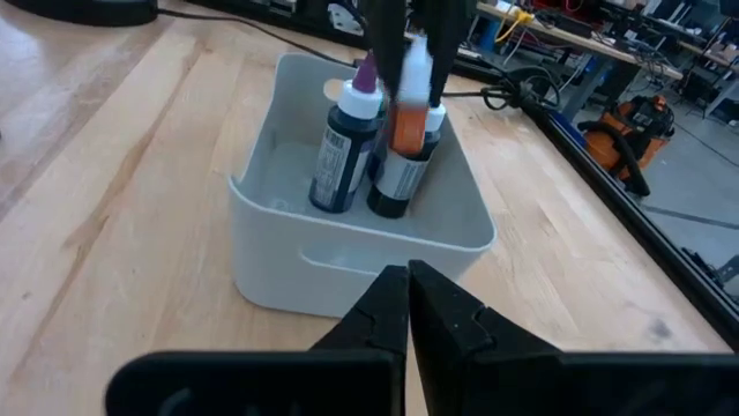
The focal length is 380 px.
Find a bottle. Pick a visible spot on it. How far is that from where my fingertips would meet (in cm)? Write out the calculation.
Where the fingertips would meet: at (408, 274), depth ≈ 10.9 cm
Bottle: at (350, 133), depth ≈ 24.7 cm
Ahead = object depth - fingertip depth = 24.7 - 10.9 = 13.8 cm
Right of the fingertips ≈ -2.5 cm
Down from the fingertips ≈ -6.9 cm
Straight-line distance = √(ahead² + right² + down²) = √(13.8² + (-2.5)² + (-6.9)²) = 15.6 cm
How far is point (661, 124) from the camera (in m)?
2.296
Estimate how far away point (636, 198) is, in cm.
253.5
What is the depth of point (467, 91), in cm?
60.2
